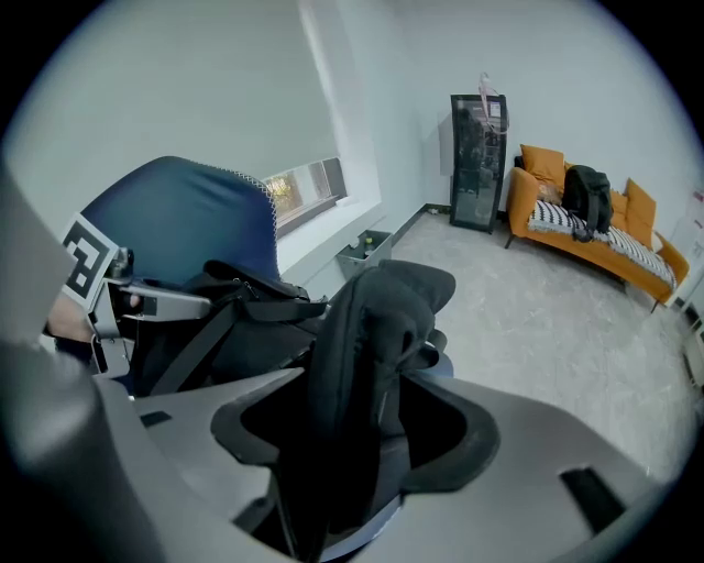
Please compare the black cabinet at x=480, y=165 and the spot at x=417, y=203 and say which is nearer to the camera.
the black cabinet at x=480, y=165
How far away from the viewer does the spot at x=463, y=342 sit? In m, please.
0.598 m
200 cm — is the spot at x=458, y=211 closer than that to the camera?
yes
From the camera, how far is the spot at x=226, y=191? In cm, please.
22.4 cm
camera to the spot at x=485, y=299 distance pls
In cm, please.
70.8 cm
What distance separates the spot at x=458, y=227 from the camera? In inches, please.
48.7 in
